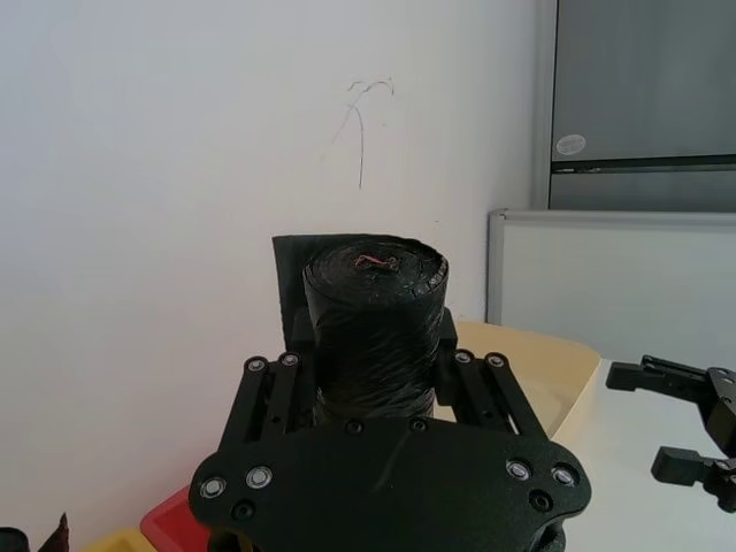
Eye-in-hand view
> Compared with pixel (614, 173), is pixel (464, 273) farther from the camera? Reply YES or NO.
NO
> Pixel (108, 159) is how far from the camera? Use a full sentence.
The distance from the camera to pixel (108, 159) is 37.2 centimeters.
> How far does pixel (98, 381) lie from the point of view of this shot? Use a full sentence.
Measured from the camera, pixel (98, 381) is 38.9 centimeters away.
